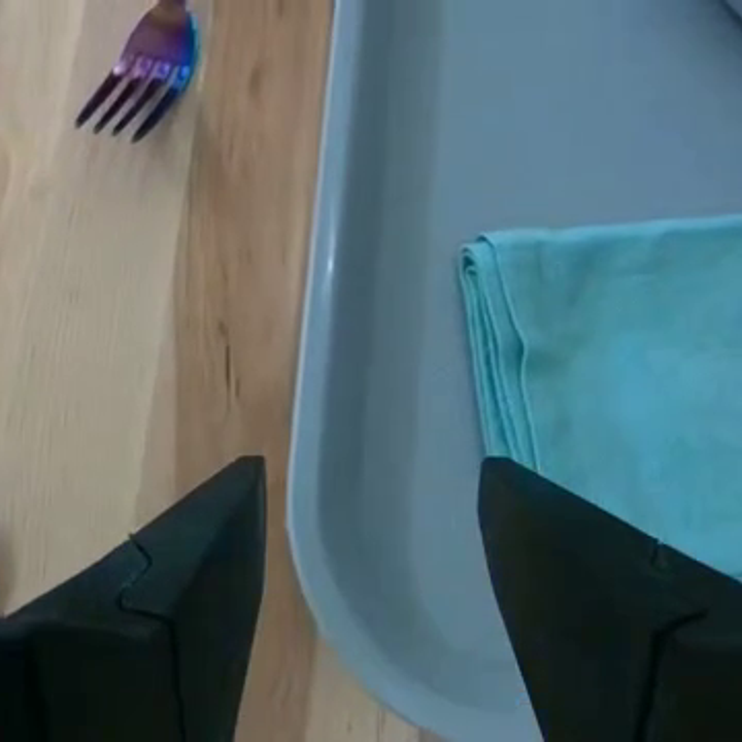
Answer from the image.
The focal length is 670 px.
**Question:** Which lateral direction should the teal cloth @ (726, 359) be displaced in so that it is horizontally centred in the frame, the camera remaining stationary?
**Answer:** left

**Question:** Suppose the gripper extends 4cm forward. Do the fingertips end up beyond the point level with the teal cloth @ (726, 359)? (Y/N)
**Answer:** N

